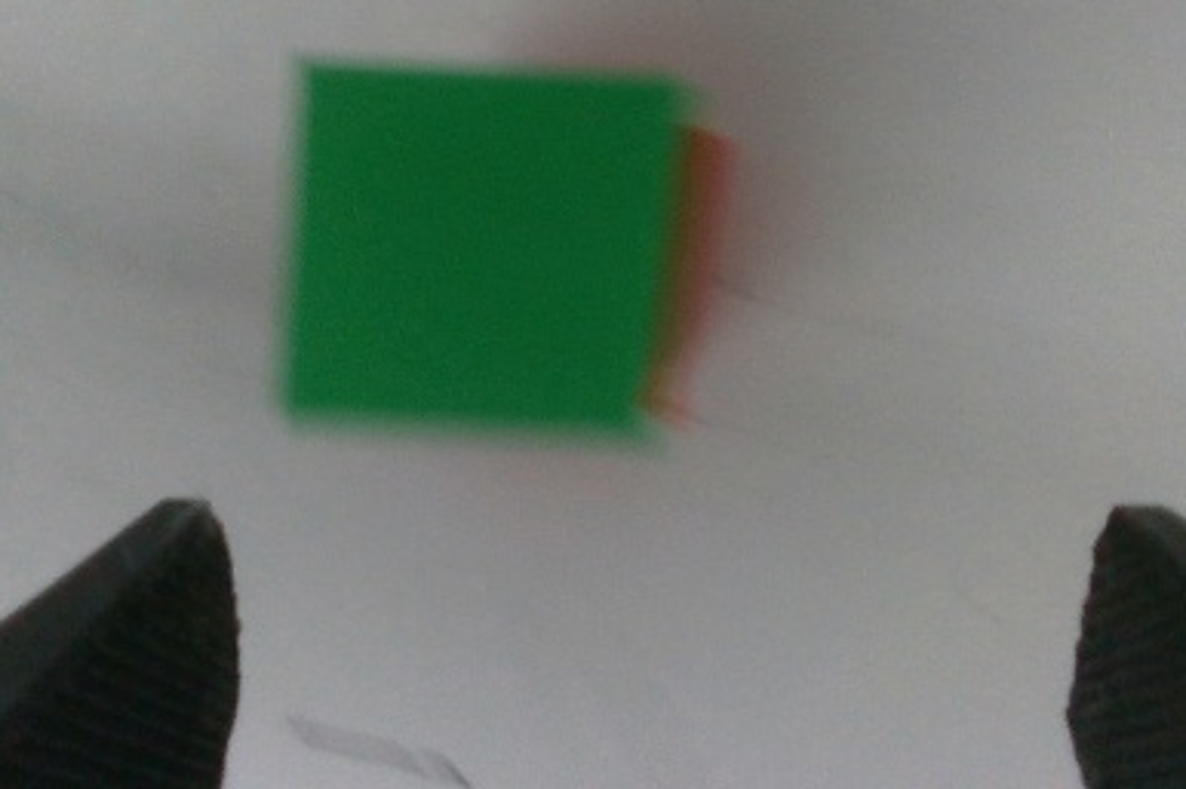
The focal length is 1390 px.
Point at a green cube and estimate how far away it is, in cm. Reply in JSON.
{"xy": [483, 176], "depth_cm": 16.8}
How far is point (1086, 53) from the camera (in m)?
0.262
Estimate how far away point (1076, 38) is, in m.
0.262
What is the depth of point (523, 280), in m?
0.169
